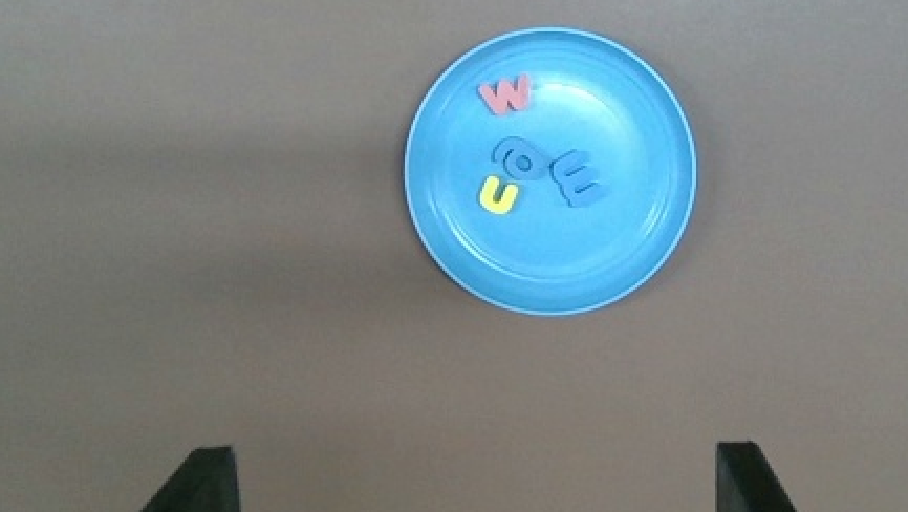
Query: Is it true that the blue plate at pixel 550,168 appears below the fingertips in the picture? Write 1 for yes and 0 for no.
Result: 0
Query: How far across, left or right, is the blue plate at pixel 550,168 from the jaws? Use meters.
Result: 0.027 meters to the right
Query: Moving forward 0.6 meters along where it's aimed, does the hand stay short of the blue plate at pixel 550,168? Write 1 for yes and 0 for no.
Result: 0
